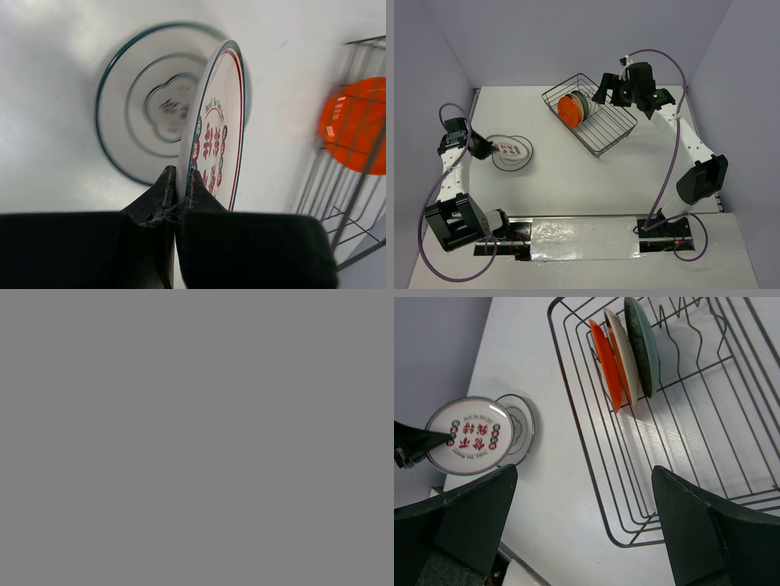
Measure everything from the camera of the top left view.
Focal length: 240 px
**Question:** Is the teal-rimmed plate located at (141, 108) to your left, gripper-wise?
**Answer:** yes

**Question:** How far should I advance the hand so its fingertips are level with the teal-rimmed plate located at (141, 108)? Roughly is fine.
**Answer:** 4 in

